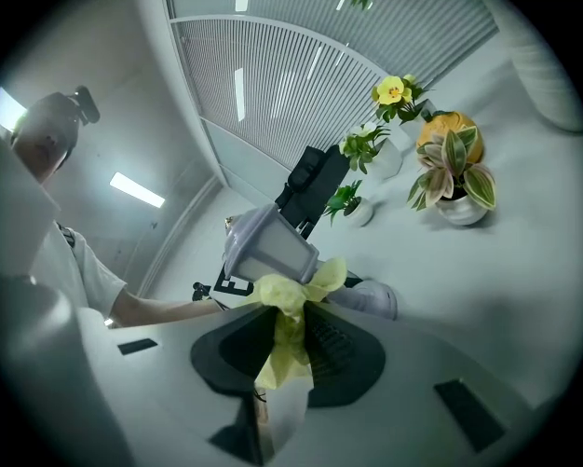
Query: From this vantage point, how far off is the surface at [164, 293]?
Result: 2882 mm
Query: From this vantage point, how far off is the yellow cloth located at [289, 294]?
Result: 97 mm
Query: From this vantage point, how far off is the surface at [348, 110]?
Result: 562 mm
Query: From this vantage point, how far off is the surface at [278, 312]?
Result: 99 mm
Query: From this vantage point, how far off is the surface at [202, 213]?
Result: 3236 mm
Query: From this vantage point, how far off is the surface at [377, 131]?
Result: 231 mm
